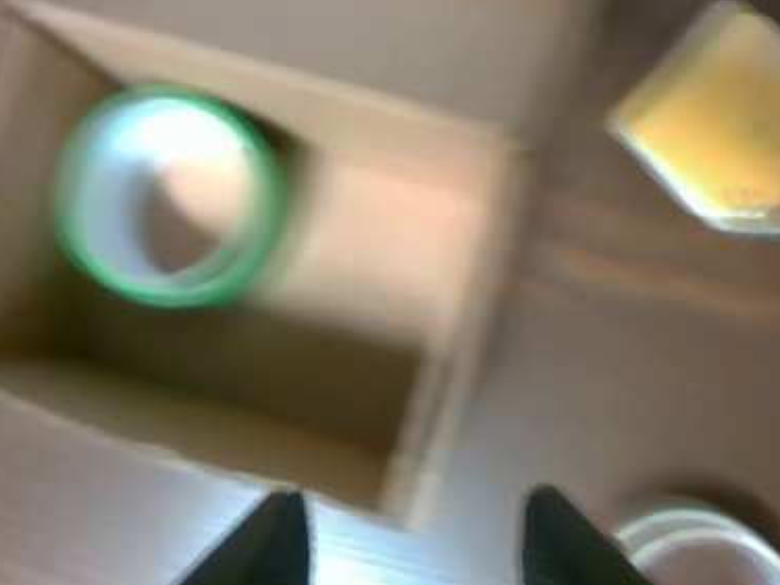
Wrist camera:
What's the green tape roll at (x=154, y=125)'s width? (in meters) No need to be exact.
Around 0.09 m

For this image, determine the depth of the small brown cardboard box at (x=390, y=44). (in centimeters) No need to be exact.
Around 25 cm

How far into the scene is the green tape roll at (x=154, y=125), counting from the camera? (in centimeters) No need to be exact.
Around 29 cm

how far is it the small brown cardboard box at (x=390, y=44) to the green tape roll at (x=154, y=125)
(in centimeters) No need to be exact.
Around 11 cm

